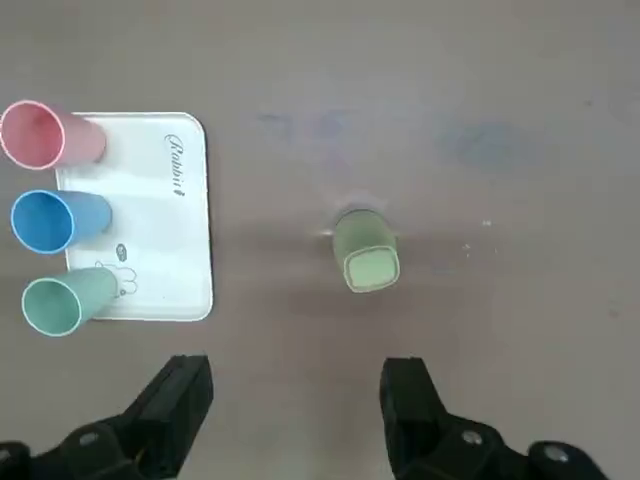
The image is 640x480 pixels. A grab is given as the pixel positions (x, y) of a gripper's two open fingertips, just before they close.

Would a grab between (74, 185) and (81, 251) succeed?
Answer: Yes

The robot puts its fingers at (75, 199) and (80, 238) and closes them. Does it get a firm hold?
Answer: No

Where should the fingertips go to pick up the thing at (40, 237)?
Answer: [[48, 184], [69, 253]]

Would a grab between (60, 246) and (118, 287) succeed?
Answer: No

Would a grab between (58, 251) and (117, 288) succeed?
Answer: No

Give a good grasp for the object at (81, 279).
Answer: [[49, 270], [85, 328]]

